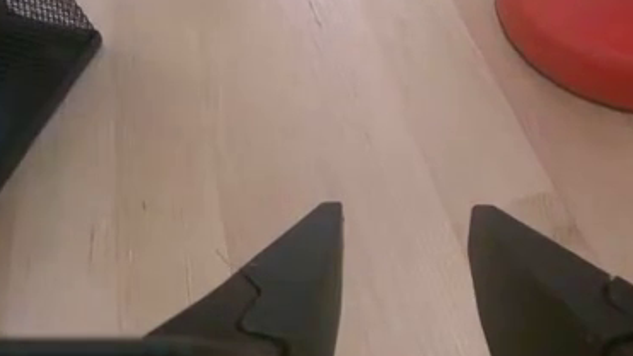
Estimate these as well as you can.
What's the depth to the surface at (77,125)? I need it in cm. No need to be exact.
27
closer one? the surface at (526,188) / the surface at (352,11)
surface at (526,188)
Tell which is farther away: the surface at (439,26) or the surface at (563,268).
surface at (439,26)
How far away from the viewer does the surface at (586,327) sit? I need it in cm. No need to be exact.
6
Can you estimate how far the surface at (563,268) is from the surface at (77,125)? I need it in cm. No need to be exact.
24
What's the distance to the surface at (526,297) from the camera position? I need it in cm. No need to be exact.
8
If you measured straight from the surface at (526,188) to the surface at (352,11) with a ruler, what would you get? I need it in cm. No need to be exact.
13
